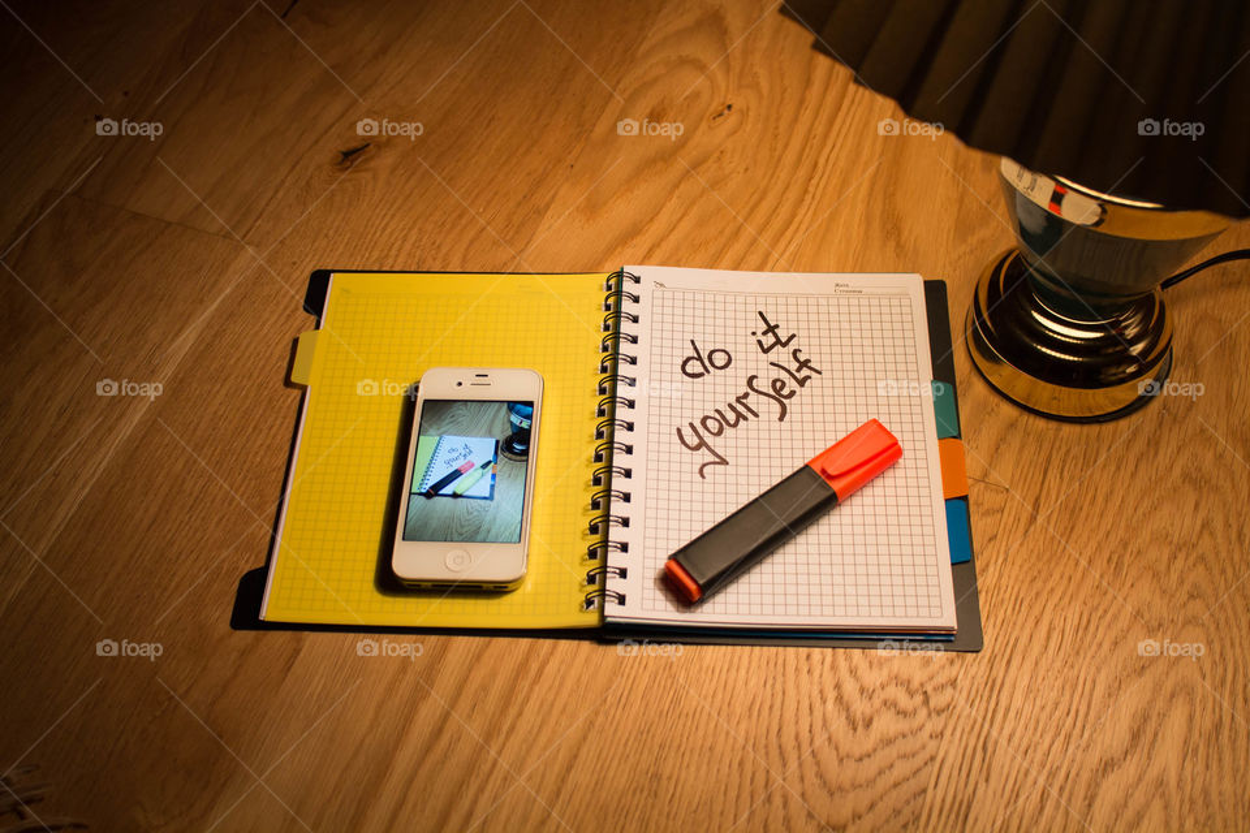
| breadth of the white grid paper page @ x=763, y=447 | 16cm |
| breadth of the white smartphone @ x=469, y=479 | 6cm |
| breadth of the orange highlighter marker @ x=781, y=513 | 2cm |
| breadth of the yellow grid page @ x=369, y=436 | 16cm |
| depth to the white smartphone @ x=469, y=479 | 43cm |
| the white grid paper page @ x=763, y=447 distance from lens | 44cm |
